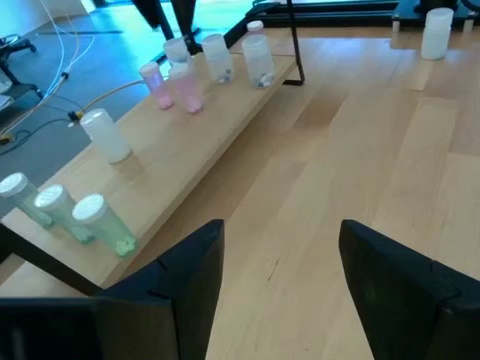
- Would the hand remain short of the small pale bottle at (14, 188) following a 390mm forward move along its axis? Answer yes or no.
- no
- What's the spacing between the jaw tips and the cap at (52, 196)? Tell me briefly.
- About 255mm from the cap at (52, 196).
- What's the left-right separation from the fingertips to the small pale bottle at (14, 188)? Tell me briefly.
- Best guess: 242mm left.
